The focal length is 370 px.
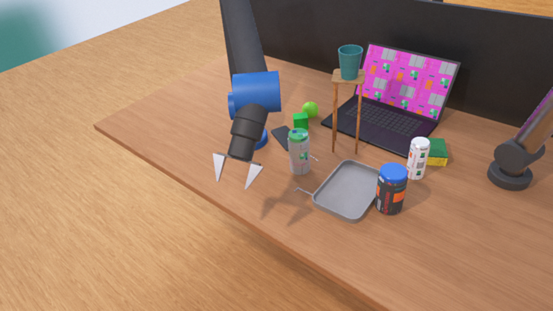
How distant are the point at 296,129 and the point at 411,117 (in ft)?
1.650

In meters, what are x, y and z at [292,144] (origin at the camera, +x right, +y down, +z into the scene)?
(0.048, -0.035, 1.119)

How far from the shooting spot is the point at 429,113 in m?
1.348

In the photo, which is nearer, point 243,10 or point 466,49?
point 243,10

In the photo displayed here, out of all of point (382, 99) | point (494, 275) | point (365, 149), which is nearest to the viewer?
point (494, 275)

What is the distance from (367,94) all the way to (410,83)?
174mm

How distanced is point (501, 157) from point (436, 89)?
37.1 cm

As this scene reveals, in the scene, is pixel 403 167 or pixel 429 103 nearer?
pixel 403 167

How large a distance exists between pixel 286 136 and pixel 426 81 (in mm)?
544

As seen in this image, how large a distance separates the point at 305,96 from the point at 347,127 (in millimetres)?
298

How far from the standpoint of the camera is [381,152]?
125.5 centimetres

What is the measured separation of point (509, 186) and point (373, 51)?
0.690m

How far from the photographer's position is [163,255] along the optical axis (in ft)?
6.730

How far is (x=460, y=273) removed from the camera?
0.886 metres

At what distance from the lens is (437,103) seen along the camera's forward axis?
1326 millimetres

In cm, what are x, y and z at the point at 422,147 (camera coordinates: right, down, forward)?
(41.8, -2.4, 105.4)

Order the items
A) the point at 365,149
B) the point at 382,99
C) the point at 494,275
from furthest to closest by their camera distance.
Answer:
the point at 382,99
the point at 365,149
the point at 494,275

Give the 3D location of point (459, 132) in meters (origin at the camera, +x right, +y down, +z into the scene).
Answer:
(0.647, -0.082, 1.302)

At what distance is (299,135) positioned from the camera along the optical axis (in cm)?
111.7

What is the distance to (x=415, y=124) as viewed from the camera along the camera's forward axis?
1.340m

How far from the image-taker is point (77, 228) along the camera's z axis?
2265mm

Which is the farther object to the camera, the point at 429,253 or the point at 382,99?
the point at 382,99

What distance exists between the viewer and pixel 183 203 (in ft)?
7.719
